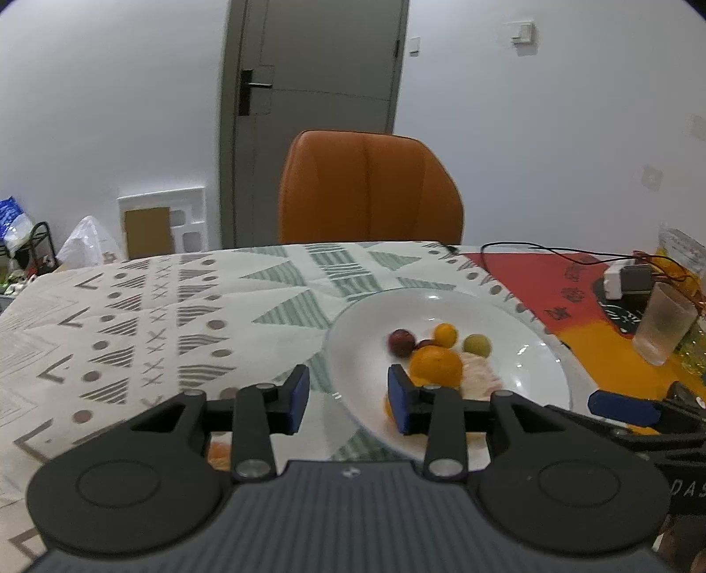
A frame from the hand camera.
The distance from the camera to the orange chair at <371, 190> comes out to 77 centimeters.
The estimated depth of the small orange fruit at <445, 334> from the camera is 29 centimeters.
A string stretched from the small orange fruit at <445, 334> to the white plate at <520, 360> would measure 8 centimeters.
